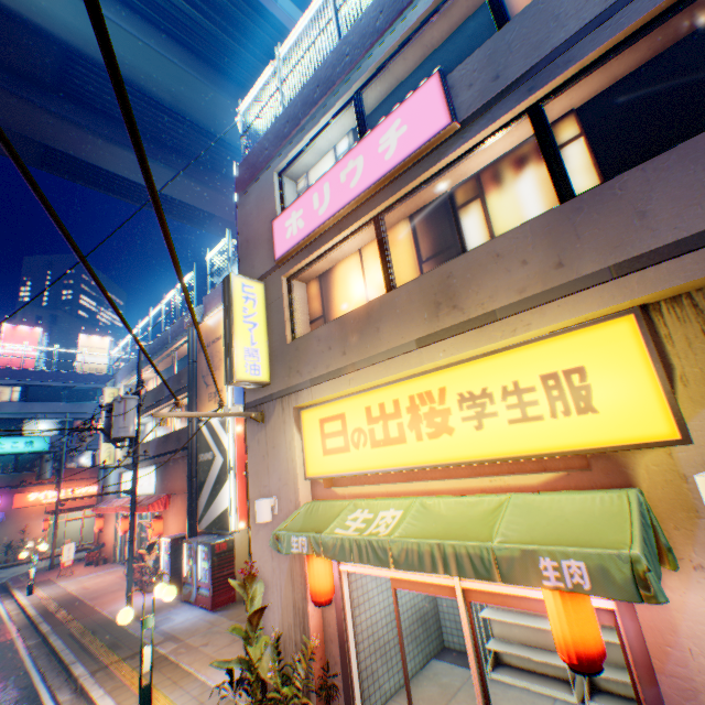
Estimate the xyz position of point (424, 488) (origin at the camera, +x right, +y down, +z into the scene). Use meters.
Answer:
(1.08, 2.03, 5.26)

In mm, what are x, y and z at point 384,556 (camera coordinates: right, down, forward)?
(405, 2545, 4391)

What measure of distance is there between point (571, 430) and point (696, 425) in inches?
40.7

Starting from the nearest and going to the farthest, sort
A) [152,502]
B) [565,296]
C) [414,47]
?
[565,296] → [414,47] → [152,502]

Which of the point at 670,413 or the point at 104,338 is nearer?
the point at 670,413

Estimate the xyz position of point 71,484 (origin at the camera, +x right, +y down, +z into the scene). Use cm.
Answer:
(-2572, 1203, 3222)

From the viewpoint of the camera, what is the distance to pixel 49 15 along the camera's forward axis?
15.4 m

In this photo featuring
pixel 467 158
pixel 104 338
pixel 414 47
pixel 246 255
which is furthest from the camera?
pixel 104 338

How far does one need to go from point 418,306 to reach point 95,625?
15.3 m

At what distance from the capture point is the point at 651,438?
11.4ft

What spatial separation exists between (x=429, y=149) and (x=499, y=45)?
1.55 metres

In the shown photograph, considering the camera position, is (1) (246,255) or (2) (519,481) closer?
(2) (519,481)

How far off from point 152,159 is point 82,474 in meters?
28.4

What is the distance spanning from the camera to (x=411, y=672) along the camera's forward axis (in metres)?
6.94

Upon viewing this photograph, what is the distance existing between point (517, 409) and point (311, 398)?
3.79 metres

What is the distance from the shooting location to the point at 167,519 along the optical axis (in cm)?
1716

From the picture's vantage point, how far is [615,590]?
2850 mm

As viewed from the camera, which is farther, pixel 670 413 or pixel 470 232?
pixel 470 232

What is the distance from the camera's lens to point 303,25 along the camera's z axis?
899cm

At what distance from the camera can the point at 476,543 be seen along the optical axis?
12.0 ft

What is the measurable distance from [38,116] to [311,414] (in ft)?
81.8

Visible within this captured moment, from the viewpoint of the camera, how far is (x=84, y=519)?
32.0 m

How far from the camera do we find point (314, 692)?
5871 mm
